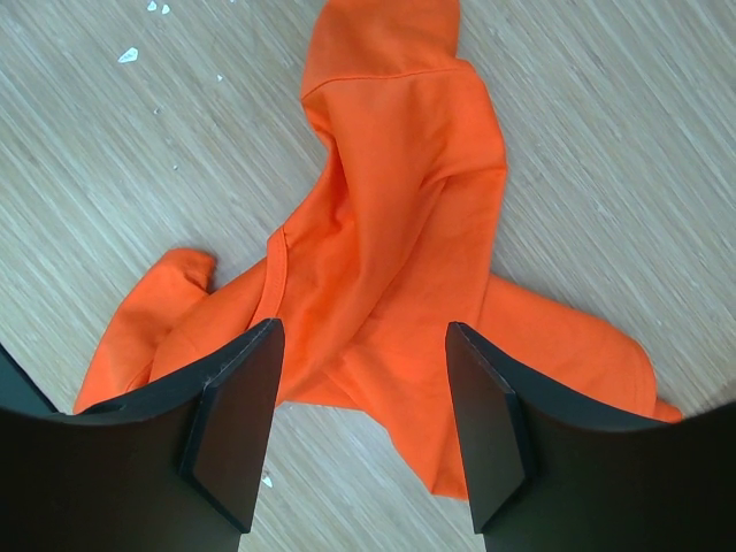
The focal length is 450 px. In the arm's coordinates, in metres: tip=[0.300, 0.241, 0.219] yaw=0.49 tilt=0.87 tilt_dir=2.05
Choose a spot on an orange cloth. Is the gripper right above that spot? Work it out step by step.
Orange cloth: pixel (380, 261)
Spot straight below the gripper: (361, 301)
Error right in the image ~ 0.012 m
Error up in the image ~ 0.027 m
Image right, in the arm's axes = (cos(yaw), sin(yaw)) = (cos(0.49), sin(0.49)) = (0.882, 0.471)
Image up, in the arm's axes = (-sin(yaw), cos(yaw)) = (-0.471, 0.882)
Move = error right * image right + error up * image up = 0.012 * (0.882, 0.471) + 0.027 * (-0.471, 0.882) = (-0.002, 0.029) m
Goal = tip + move = (0.300, 0.241) + (-0.002, 0.029) = (0.298, 0.270) m
Length of the move = sqrt((-0.002)**2 + 0.029**2) = 0.029 m
Lined up (within 0.02 m)? 0.029 >= 0.02, so no
